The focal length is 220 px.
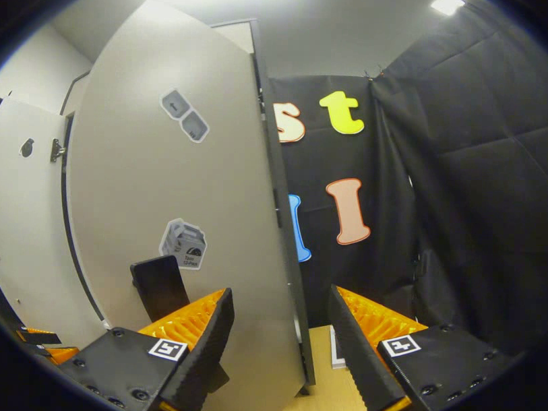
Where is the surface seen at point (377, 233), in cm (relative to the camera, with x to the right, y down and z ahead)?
(46.1, 14.5, 86.9)

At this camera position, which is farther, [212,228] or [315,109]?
[315,109]

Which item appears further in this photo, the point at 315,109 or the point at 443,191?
the point at 315,109

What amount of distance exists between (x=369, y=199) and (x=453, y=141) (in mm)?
473

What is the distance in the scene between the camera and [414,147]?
0.742 m

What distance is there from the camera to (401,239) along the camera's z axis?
85.1 centimetres

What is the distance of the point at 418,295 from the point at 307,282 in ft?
1.896

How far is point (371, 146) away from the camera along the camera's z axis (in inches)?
35.52

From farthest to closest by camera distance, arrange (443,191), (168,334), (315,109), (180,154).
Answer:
(315,109)
(443,191)
(180,154)
(168,334)

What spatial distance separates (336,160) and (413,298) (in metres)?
0.856

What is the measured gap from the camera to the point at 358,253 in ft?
2.802

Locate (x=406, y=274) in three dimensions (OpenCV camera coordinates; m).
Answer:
(0.632, 0.380, 0.827)

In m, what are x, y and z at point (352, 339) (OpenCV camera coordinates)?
(0.038, 0.075, 0.079)

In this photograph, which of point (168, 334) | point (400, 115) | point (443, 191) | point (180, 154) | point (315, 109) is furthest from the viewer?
point (315, 109)

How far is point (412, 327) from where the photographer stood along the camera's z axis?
2.72 inches

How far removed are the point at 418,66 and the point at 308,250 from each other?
991 mm

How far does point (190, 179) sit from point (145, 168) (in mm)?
45

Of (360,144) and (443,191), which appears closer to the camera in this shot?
(443,191)

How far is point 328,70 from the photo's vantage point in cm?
95.9

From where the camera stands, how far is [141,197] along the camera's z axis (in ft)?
0.412

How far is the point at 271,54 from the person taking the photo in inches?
37.60

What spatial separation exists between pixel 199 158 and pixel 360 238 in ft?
2.740

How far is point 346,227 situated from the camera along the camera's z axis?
0.853 m
